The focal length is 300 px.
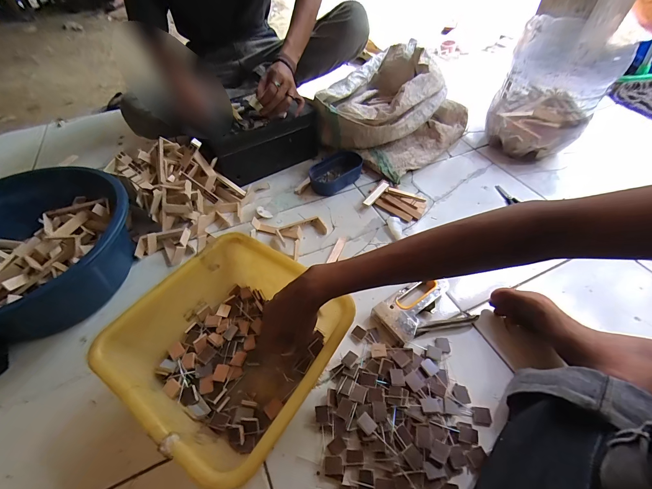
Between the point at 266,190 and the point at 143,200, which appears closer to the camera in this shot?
the point at 143,200

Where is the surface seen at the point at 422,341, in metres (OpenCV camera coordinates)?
(0.165, 0.165, 0.511)

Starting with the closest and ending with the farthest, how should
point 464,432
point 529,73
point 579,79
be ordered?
1. point 464,432
2. point 579,79
3. point 529,73

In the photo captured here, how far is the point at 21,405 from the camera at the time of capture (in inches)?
17.58

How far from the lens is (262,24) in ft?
3.030

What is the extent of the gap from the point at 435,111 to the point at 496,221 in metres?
0.620

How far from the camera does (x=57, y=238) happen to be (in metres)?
0.533

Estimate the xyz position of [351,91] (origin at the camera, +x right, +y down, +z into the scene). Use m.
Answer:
(0.072, -0.436, 0.852)

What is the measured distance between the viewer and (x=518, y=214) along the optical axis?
1.009ft

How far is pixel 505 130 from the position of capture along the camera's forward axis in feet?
2.660

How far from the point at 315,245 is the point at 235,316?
227 millimetres

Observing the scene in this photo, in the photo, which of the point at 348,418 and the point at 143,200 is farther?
the point at 143,200

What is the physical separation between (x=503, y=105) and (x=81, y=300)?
108.7cm

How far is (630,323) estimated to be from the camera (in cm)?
53.5

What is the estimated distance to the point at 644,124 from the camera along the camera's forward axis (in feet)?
3.232

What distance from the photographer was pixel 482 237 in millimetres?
317

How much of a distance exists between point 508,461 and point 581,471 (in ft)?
0.223

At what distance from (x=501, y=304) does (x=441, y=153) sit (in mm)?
482

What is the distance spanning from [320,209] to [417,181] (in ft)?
0.889

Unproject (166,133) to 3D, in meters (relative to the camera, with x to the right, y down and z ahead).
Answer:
(-0.414, -0.287, 0.775)

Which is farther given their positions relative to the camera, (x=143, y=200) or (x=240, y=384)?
(x=143, y=200)

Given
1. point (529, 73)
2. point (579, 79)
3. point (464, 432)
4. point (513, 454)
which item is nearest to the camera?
point (513, 454)

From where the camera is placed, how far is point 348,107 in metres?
0.759
